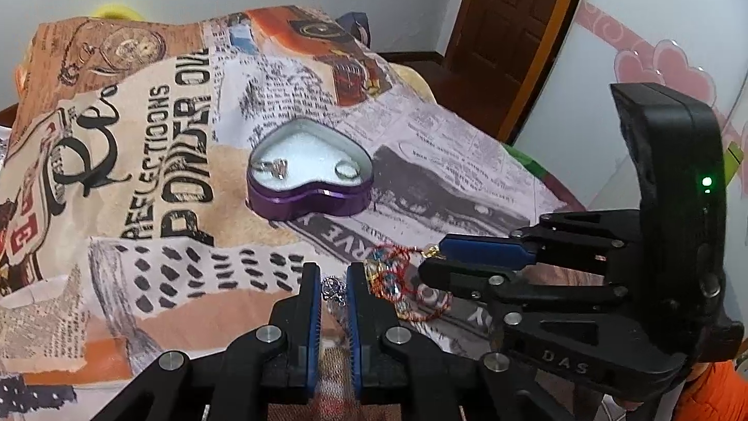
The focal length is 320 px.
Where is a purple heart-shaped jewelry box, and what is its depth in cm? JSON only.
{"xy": [313, 148], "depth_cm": 28.2}
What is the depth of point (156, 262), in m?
0.16
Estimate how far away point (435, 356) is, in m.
0.07
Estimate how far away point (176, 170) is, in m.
0.23
